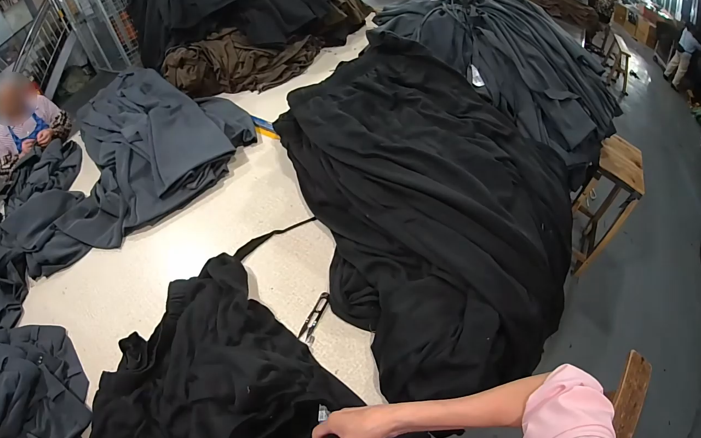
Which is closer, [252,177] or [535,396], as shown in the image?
[535,396]

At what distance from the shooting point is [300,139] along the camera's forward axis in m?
0.717

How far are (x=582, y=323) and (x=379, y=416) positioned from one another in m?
1.432

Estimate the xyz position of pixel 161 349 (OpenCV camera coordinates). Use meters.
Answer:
(-0.338, 0.234, 0.509)

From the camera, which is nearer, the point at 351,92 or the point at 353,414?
the point at 353,414

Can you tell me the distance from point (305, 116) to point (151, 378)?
0.585 m

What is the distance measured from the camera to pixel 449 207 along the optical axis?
557 millimetres

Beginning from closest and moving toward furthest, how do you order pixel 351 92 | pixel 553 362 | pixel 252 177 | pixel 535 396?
1. pixel 535 396
2. pixel 351 92
3. pixel 252 177
4. pixel 553 362

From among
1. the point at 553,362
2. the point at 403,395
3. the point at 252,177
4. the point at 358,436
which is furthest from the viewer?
the point at 553,362

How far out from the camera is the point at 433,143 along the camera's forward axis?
64.3 centimetres

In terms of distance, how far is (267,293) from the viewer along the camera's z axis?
632 mm

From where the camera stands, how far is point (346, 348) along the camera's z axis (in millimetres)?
553

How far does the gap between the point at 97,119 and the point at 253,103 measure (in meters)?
0.667

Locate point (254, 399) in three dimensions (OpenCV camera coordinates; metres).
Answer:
(-0.132, 0.258, 0.420)

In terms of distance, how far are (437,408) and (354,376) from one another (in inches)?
9.57

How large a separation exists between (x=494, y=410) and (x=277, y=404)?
0.309m

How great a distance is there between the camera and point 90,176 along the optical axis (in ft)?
2.936

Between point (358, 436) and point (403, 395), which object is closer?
point (358, 436)

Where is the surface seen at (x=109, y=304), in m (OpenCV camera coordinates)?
(-0.566, 0.192, 0.630)

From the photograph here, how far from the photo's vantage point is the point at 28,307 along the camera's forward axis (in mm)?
613

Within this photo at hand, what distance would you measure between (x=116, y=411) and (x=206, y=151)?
2.230ft

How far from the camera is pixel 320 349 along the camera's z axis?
55.6 centimetres

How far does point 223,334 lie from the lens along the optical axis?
51.9 centimetres
